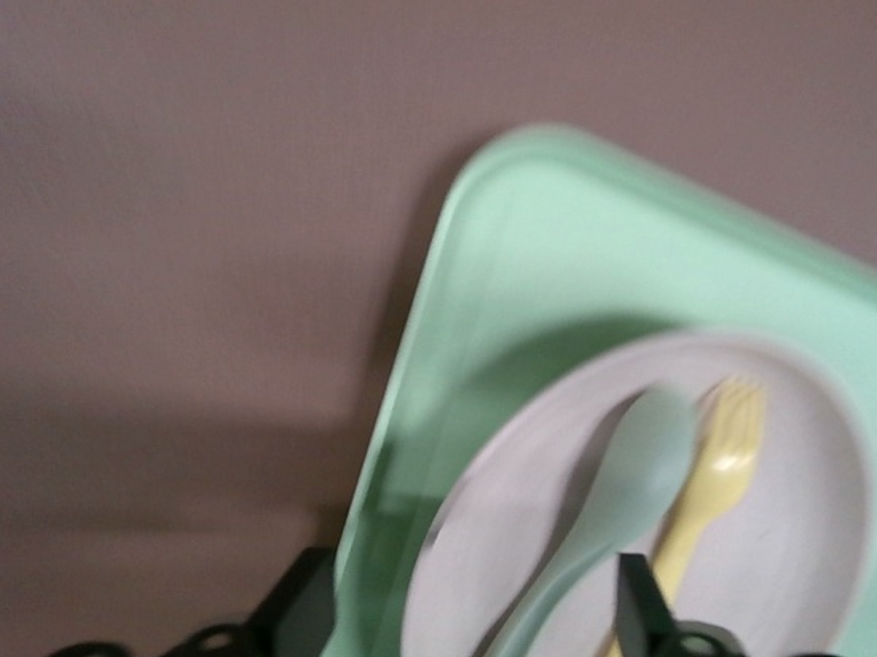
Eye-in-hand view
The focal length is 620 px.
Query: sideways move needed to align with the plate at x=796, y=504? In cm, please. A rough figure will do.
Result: 13 cm to the right.
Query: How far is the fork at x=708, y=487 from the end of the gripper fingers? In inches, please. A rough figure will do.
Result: 4 in.
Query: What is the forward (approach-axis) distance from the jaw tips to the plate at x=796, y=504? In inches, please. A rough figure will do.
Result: 4 in.
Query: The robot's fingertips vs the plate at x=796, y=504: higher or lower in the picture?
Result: Lower.
